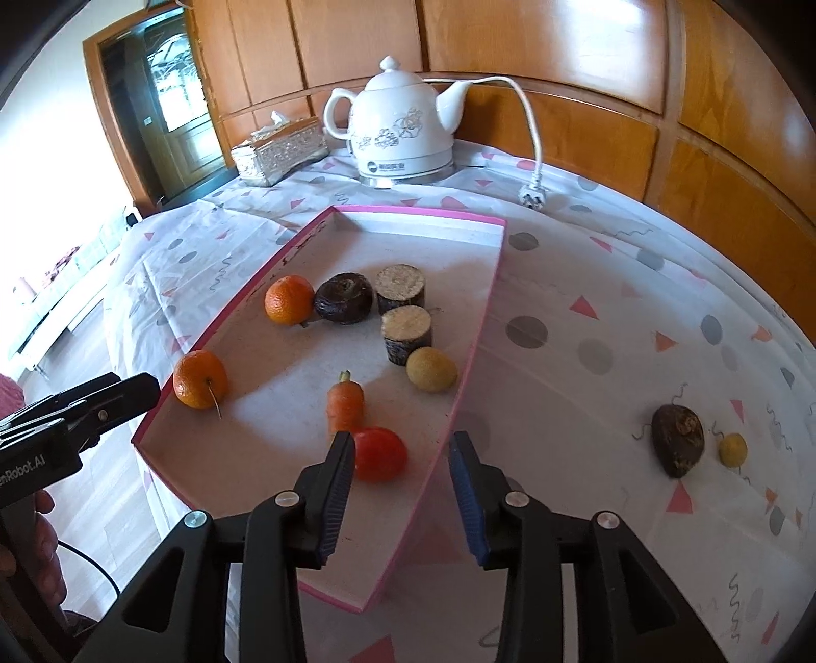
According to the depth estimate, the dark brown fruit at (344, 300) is 21.1 centimetres from the camera.
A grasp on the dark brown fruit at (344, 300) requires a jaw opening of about 4.2 centimetres.
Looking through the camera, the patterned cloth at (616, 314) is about 21.6 centimetres away.
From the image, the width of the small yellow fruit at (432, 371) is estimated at 2.9 centimetres.
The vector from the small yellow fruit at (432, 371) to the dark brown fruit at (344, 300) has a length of 8.3 centimetres.
